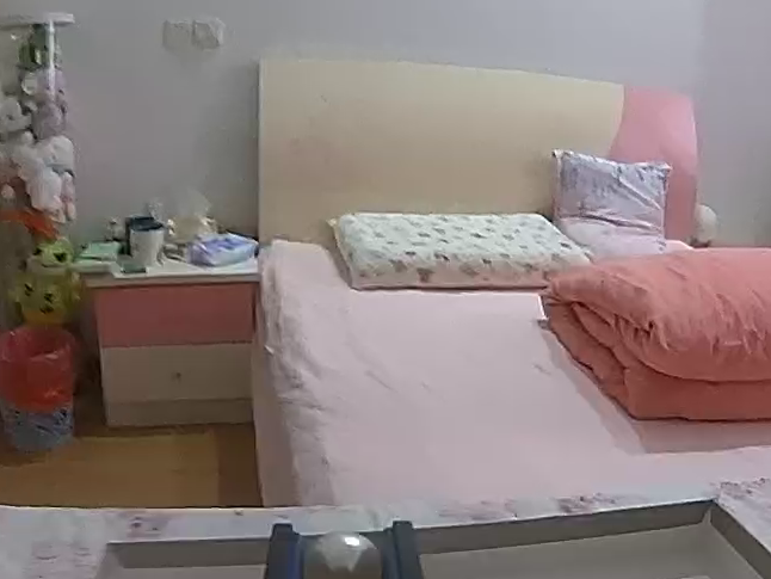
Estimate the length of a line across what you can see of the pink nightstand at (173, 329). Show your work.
True size ≈ 45.6 cm
Endpoints: (171, 260), (177, 424)
Size in the image = √((177 − 171)² + (424 − 260)²) = 164 px
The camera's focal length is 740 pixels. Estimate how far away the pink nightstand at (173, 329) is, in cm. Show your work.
Distance = focal length × true size ÷ size in the image = 740 × 45.6 ÷ 164 = 205.8 cm
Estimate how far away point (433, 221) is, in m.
2.06
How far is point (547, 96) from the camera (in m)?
2.12
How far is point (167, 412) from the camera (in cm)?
200.7
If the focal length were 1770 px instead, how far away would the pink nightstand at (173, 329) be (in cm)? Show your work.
Distance = focal length × true size ÷ size in the image = 1770 × 45.6 ÷ 164 = 492.1 cm
